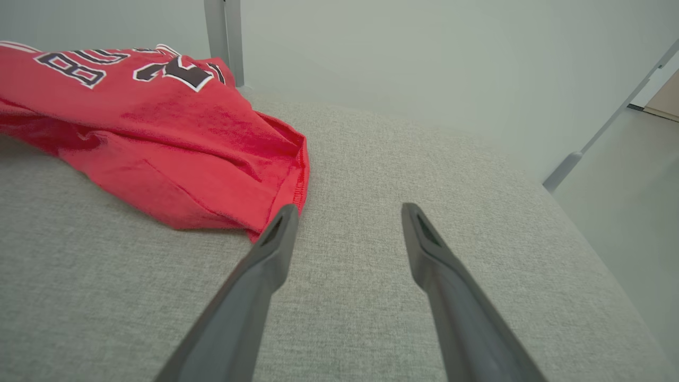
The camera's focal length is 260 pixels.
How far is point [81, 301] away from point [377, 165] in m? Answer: 0.238
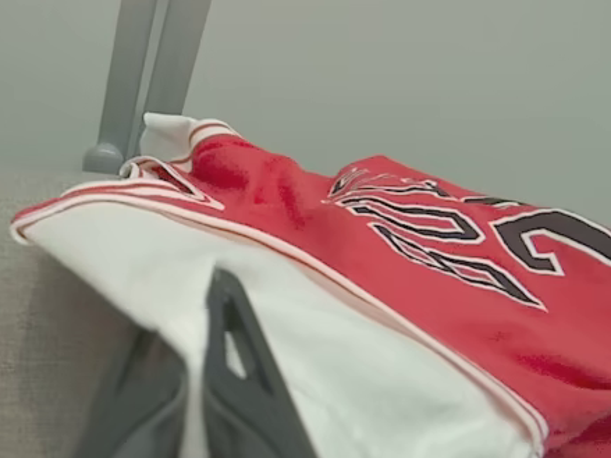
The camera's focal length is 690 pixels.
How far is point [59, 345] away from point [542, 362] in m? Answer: 0.168
